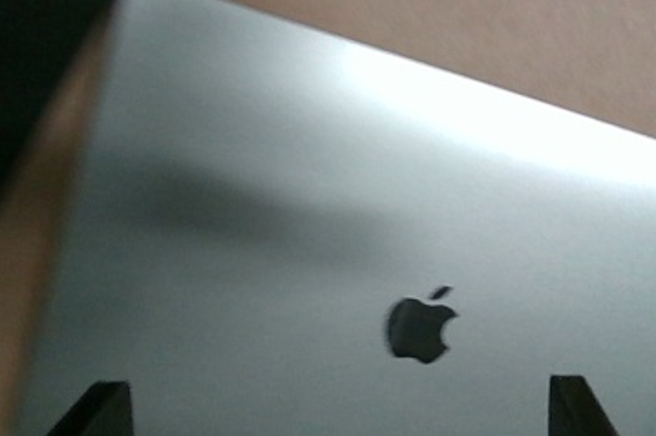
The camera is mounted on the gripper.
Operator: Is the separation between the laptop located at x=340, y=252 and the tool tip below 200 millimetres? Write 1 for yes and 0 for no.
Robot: 1
